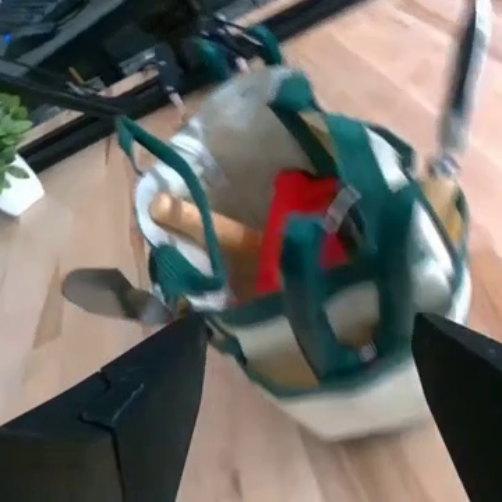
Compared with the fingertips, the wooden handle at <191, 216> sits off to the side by 56 millimeters to the left.
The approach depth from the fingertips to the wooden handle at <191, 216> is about 138 millimeters.
